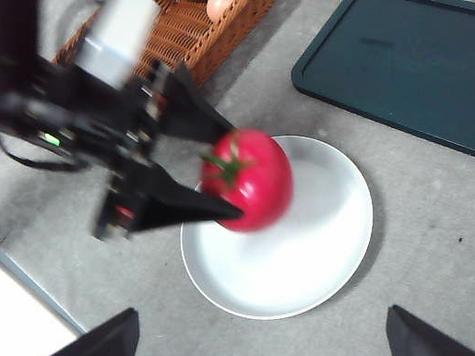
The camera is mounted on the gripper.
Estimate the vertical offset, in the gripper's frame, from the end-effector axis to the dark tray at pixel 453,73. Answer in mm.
58 millimeters up
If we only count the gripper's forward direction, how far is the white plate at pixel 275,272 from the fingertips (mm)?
About 234 millimeters
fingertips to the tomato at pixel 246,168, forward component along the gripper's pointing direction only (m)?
About 0.181 meters
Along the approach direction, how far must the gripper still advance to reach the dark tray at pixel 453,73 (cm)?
About 32.8 centimeters
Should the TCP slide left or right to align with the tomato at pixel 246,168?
Left
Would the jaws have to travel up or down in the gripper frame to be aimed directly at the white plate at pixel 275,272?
Down
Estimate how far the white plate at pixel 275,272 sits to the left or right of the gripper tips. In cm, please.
1.1 centimeters right
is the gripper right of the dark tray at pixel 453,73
Nope
